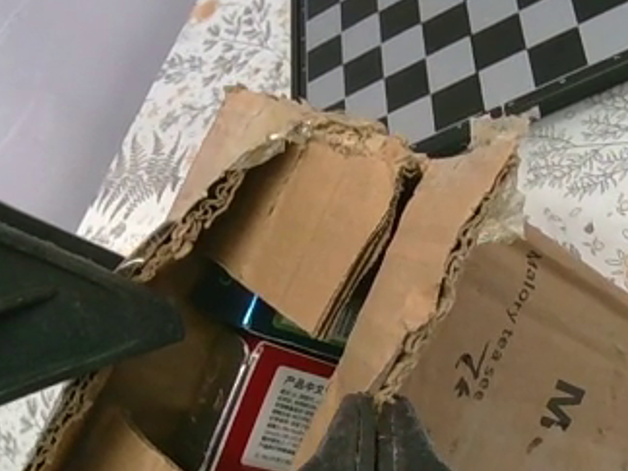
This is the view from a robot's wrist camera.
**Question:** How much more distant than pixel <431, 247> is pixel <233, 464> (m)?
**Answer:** 0.069m

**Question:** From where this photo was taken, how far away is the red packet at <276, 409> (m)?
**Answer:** 0.251m

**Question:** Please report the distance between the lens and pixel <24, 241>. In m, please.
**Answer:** 0.205m

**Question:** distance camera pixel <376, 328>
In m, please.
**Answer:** 0.185m

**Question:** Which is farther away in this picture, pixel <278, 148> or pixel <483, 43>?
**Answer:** pixel <483, 43>

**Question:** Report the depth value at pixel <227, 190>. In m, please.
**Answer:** 0.230m

